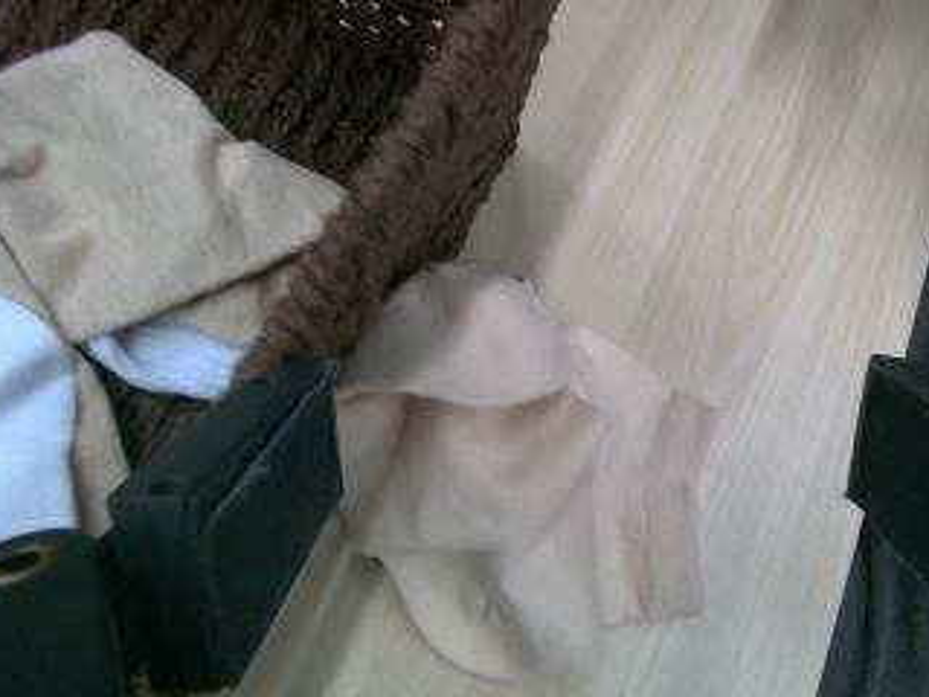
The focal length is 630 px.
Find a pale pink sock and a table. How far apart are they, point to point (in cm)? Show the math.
Pale pink sock: at (515, 480), depth ≈ 16.4 cm
Table: at (730, 219), depth ≈ 25.1 cm
Offset across the image ≈ 11.9 cm
Depth offset = 25.1 − 16.4 = 8.7 cm
Distance = √(offset across the image² + depth offset²) = √(11.9² + 8.7²) = 14.7 cm
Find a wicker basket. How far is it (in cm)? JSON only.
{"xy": [413, 175], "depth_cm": 10.3}
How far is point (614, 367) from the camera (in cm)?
22.2
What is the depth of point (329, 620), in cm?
18.1
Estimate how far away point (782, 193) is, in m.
0.260
